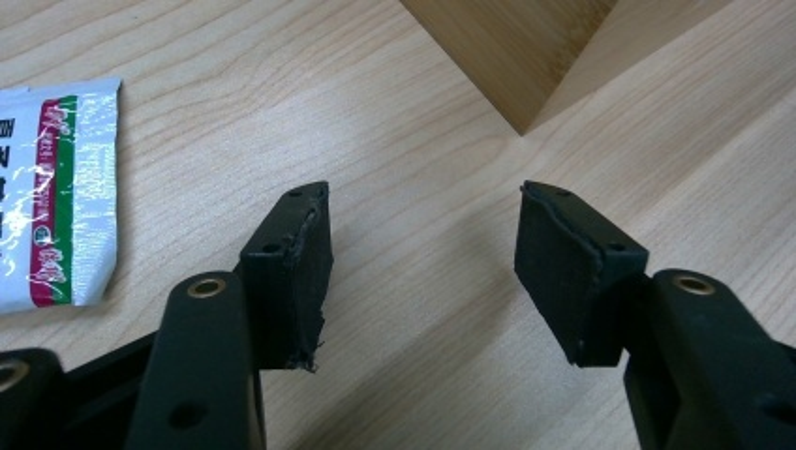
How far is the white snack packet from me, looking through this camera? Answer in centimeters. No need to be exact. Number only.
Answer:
10
